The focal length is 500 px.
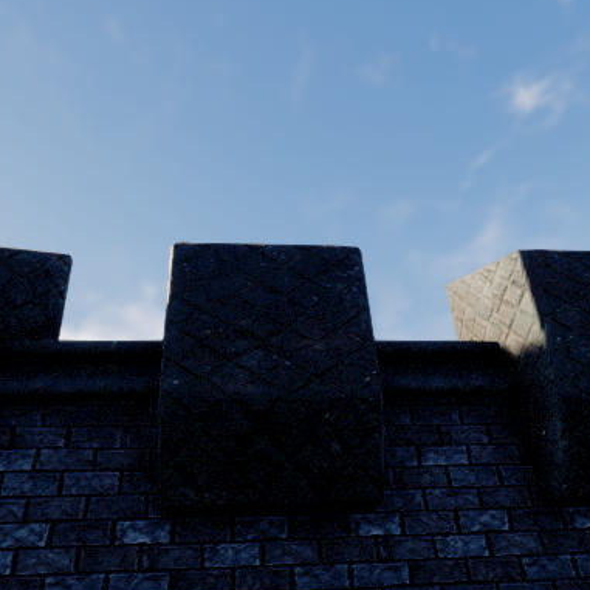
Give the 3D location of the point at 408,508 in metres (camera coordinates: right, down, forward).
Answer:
(0.76, 1.43, 3.16)

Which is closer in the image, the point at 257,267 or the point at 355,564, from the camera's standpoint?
the point at 355,564

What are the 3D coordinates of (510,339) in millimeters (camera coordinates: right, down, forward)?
(1657, 365, 3837)

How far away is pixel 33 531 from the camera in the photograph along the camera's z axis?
9.35 ft

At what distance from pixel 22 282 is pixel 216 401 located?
2058mm

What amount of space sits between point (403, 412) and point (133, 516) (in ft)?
6.49

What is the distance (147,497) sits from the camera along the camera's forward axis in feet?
9.94

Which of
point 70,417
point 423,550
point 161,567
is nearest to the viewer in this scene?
point 161,567

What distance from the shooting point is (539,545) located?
3116mm

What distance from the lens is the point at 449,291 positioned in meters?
4.98

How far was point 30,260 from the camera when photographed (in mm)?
4030

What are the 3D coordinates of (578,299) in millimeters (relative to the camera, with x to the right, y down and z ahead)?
(2030, 55, 3621)

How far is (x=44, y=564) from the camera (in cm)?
275

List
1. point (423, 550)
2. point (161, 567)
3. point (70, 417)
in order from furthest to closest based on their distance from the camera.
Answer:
point (70, 417)
point (423, 550)
point (161, 567)

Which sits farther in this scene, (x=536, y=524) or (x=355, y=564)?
(x=536, y=524)

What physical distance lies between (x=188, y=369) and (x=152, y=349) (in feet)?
2.48

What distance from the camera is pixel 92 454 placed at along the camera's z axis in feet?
10.3

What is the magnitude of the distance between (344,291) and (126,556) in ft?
7.23

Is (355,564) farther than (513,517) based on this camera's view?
No

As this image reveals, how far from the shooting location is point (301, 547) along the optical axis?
2.96 metres

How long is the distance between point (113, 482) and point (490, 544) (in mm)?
2497

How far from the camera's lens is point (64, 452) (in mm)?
3136

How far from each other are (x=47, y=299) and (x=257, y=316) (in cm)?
191
